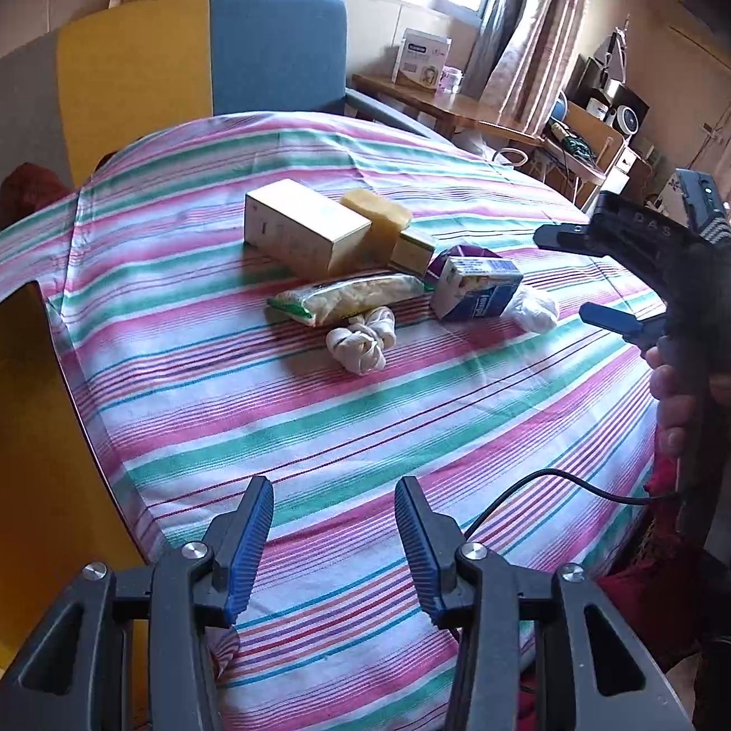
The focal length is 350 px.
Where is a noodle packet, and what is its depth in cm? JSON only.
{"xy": [348, 296], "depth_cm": 22.7}
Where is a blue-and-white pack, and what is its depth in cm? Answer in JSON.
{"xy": [478, 285], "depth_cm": 24.4}
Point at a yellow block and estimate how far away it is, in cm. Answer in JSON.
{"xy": [377, 210], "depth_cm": 25.9}
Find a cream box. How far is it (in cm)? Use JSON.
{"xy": [304, 228], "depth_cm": 23.8}
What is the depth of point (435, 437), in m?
0.220
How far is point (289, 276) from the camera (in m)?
0.275
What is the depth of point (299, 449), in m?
0.202
